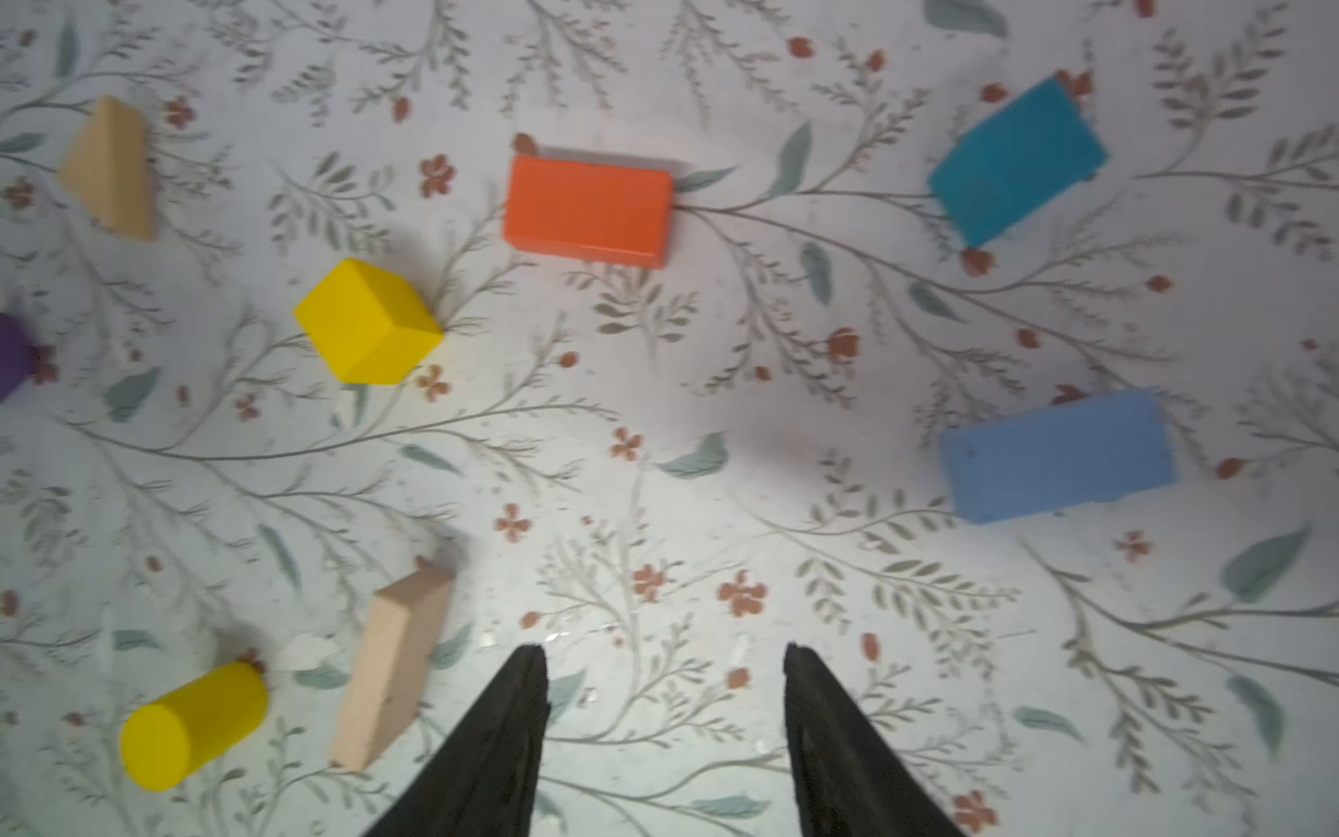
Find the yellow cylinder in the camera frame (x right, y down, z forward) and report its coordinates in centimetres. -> (-17.8, 11.2, 17.1)
